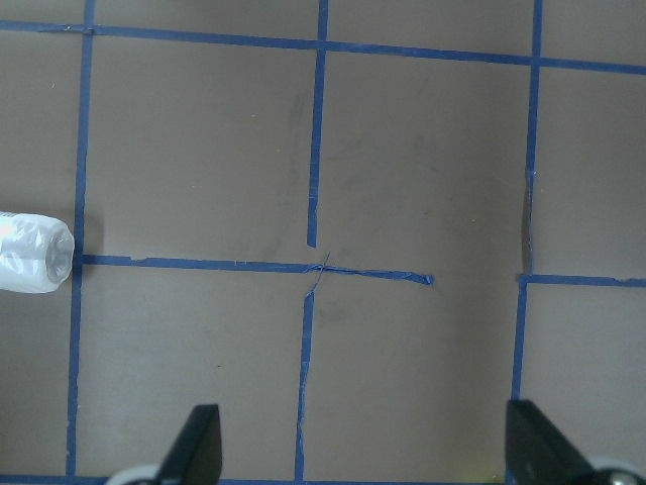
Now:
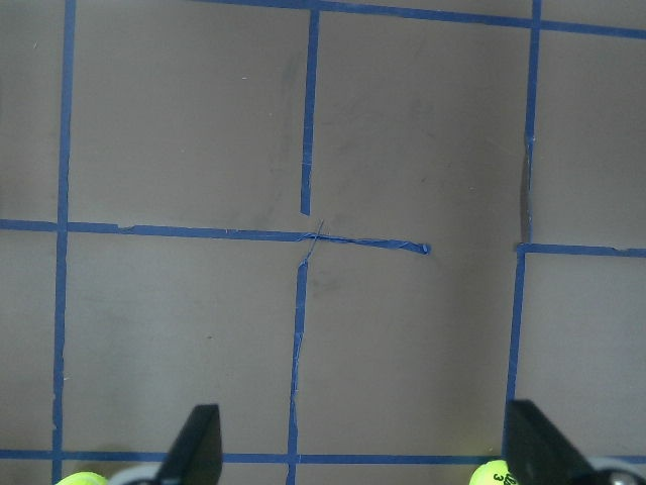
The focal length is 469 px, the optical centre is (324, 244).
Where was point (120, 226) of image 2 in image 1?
[133, 259]
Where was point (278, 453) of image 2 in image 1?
[285, 479]
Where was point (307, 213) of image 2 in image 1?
[313, 246]
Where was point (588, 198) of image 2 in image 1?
[589, 230]
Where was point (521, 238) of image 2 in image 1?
[522, 269]
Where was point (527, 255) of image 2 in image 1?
[528, 285]
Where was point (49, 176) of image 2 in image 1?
[66, 211]
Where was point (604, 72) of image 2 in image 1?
[603, 107]
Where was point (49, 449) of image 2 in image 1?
[63, 474]
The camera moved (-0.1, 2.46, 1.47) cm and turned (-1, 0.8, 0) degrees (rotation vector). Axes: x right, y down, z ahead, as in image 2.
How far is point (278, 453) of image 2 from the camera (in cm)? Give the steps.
Match in image 1: (285, 479)
Lens distortion: small
Without the rotation = (285, 479) rotated by (1, -0.8, 0) degrees = (279, 469)
Disparity in y = 469 - 453 = 16 px
Pixels from centre = 469 - 244 = 225 px
Depth = (focal length * move down - pixels from centre * move ahead) / disparity = (469 * 2.46 - 225 * 1.47) / 16 = (1153.74 - 330.75) / 16 = 822.99 / 16 = 51.4 cm
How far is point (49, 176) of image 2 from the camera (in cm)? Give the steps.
Match in image 1: (66, 211)
Lens distortion: small
Without the rotation = (66, 211) rotated by (1, -0.8, 0) degrees = (57, 202)
Disparity in y = 202 - 176 = 26 px
Pixels from centre = 202 - 244 = -42 px
Depth = (focal length * move down - pixels from centre * move ahead) / disparity = (469 * 2.46 - (-42) * 1.47) / 26 = (1153.74 - (-61.74)) / 26 = 1215.48 / 26 = 46.7 cm
